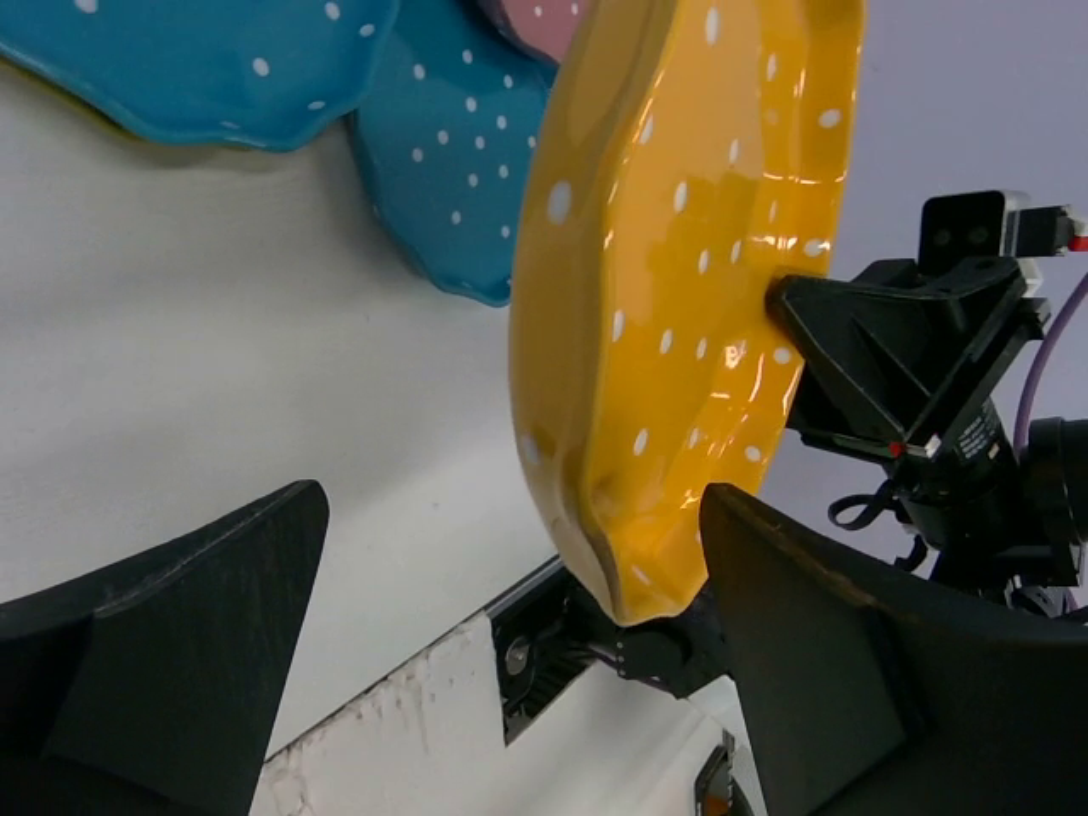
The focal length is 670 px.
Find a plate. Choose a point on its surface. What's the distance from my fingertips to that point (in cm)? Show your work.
Where the fingertips would meet: pixel (512, 494), depth ~ 14.9 cm
Plate: pixel (194, 72), depth ~ 25.3 cm
Forward = object depth - fingertip depth = 25.3 - 14.9 = 10.4 cm
Right of the fingertips ~ -12.7 cm
Down from the fingertips ~ -15.0 cm
Distance = sqrt(forward**2 + right**2 + down**2) = sqrt(10.4**2 + (-12.7)**2 + (-15.0)**2) = 22.2 cm
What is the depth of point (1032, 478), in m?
0.30
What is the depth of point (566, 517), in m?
0.13
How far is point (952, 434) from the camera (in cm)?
26.5
